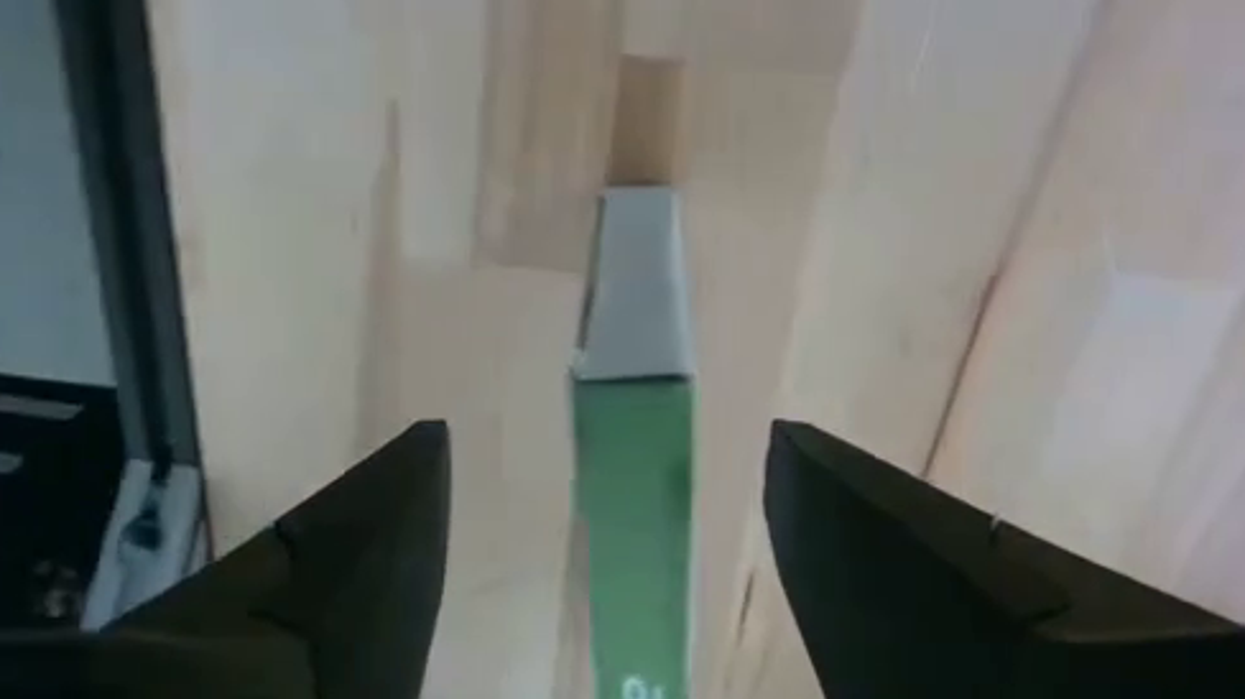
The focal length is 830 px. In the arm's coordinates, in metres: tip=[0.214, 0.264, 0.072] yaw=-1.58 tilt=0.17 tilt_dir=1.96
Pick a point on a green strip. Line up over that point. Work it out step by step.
Green strip: at (631, 508)
Where the gripper would land: (618, 461)
Offset right in the image ~ 0.002 m
Offset up in the image ~ -0.007 m
Image right, in the arm's axes = (cos(yaw), sin(yaw)) = (cos(-1.58), sin(-1.58)) = (-0.009, -1.000)
Image up, in the arm's axes = (-sin(yaw), cos(yaw)) = (1.000, -0.009)
Move = offset right * image right + offset up * image up = 0.002 * (-0.009, -1.000) + (-0.007) * (1.000, -0.009) = (-0.007, -0.002) m
Target = tip + move = (0.214, 0.264) + (-0.007, -0.002) = (0.207, 0.262) m
Length of the move = sqrt((-0.007)**2 + (-0.002)**2) = 0.007 m
Lined up already (within 0.02 m)? 0.007 < 0.02, so yes
